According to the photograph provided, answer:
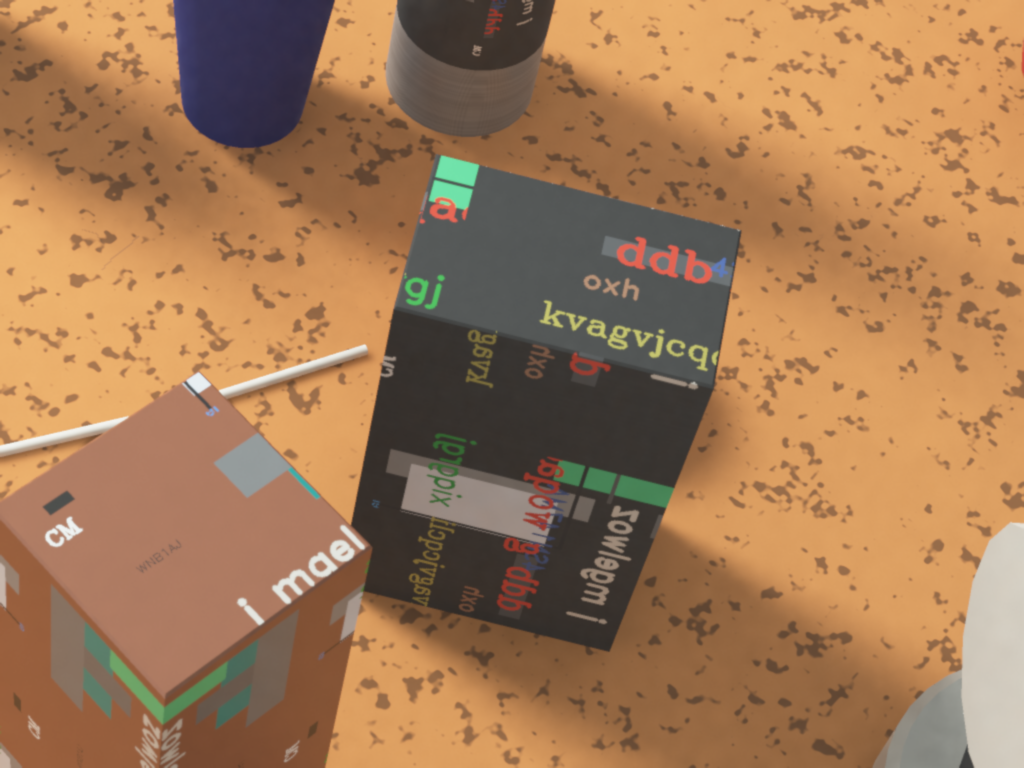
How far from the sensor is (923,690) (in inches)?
34.56

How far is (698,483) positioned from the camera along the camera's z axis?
35.91 inches

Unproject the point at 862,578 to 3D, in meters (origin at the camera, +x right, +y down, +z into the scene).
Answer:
(0.127, 0.070, 0.900)

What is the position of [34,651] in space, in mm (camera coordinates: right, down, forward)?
(-130, 73, 679)

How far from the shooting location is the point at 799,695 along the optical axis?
2.851 ft

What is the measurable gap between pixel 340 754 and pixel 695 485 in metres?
0.172

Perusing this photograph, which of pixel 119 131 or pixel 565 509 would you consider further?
pixel 119 131

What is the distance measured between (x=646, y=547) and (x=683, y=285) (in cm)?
10.1

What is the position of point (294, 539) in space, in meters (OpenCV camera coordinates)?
(-0.057, 0.041, 0.649)

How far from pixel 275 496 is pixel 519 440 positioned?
0.437 ft

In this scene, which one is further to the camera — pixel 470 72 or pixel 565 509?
pixel 470 72

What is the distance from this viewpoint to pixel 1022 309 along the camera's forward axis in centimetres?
98.1

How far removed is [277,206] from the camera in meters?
0.953

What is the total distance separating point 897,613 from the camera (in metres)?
0.894

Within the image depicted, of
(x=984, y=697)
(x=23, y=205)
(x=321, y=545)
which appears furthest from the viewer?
(x=23, y=205)

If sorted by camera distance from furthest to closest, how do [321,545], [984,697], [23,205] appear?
[23,205] > [984,697] > [321,545]

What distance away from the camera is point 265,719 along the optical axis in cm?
68.8

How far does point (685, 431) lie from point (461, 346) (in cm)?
7.3

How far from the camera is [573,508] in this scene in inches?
31.37

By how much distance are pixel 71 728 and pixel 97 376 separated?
0.231 m

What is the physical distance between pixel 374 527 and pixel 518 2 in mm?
218

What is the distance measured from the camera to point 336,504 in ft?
2.898

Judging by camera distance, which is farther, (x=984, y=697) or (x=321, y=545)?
(x=984, y=697)
